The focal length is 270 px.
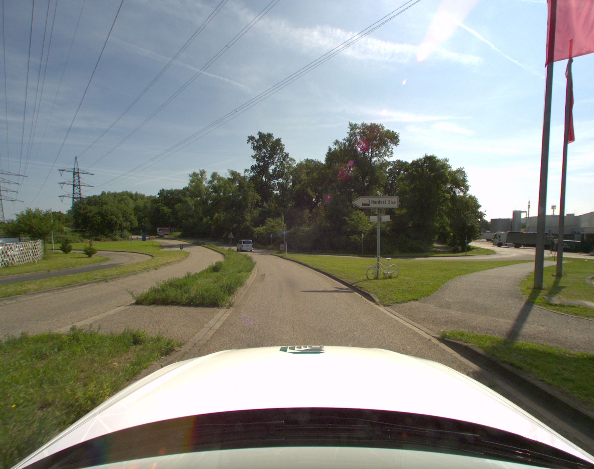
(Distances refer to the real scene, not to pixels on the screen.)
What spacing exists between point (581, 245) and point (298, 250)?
59664mm

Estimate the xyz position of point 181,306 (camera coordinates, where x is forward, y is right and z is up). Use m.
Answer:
(6.97, -2.96, -1.83)

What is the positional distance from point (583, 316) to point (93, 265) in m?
30.8

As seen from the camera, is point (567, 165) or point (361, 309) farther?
point (567, 165)

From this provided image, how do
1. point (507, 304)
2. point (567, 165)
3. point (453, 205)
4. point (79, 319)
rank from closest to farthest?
point (79, 319)
point (507, 304)
point (567, 165)
point (453, 205)

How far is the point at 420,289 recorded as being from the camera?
9.33 m

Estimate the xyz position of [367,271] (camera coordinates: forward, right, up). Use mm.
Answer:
(16103, 4187, -2206)

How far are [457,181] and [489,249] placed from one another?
15433mm

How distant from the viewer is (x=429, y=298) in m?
7.96

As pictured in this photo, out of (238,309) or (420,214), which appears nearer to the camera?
(238,309)

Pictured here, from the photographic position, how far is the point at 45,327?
16.8 ft

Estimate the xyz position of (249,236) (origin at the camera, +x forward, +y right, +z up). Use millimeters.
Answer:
(64953, -11265, -514)

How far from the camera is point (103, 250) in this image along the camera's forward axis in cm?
5297

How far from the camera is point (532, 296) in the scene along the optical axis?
24.8 feet

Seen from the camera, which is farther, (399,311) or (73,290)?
(73,290)

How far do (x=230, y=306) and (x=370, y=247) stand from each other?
1402 inches

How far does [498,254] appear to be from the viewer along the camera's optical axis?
43.3 m

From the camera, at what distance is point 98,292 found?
9.68 metres

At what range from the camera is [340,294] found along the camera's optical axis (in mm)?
9171

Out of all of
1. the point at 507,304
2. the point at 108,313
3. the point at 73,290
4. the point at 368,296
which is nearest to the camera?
the point at 108,313

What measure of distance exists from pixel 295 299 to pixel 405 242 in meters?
37.8

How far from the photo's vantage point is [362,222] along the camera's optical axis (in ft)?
145

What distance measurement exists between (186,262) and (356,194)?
146ft
